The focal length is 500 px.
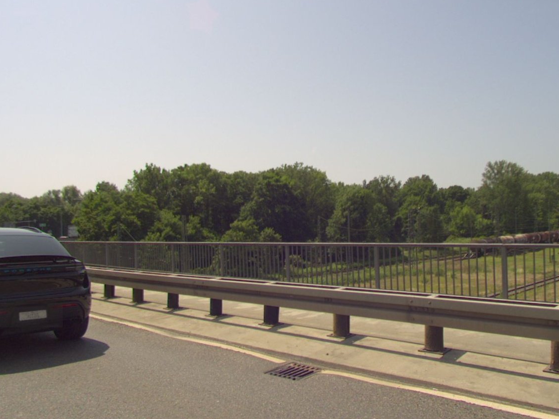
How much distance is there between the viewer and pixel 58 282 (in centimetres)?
546

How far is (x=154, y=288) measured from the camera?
29.0ft

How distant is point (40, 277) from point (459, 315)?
50.4m

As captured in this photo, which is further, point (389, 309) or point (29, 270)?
point (389, 309)

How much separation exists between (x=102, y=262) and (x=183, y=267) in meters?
7.98

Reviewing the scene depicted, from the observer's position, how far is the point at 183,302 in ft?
33.1

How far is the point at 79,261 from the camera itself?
226 inches

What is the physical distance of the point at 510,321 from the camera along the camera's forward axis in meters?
44.6

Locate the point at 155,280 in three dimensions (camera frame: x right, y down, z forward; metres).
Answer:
(-2.23, 1.24, 8.92)

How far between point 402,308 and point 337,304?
27.5 ft

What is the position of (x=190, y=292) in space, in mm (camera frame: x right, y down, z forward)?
(-1477, 1346, 8222)

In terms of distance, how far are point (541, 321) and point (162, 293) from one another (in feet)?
152

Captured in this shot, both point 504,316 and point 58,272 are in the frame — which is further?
point 504,316

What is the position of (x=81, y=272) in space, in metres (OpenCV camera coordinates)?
(-2.25, 0.70, 5.69)

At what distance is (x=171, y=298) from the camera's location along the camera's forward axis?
9.14 m

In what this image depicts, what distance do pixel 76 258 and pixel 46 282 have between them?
0.40m

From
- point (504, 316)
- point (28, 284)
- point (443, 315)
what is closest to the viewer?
point (28, 284)

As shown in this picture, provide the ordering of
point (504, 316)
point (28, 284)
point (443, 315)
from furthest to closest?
1. point (443, 315)
2. point (504, 316)
3. point (28, 284)

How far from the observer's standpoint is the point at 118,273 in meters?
6.10

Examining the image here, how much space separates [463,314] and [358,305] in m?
11.9

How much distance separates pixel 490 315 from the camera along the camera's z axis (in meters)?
47.7

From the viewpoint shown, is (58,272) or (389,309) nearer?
(58,272)

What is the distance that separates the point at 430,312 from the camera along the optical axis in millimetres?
52886
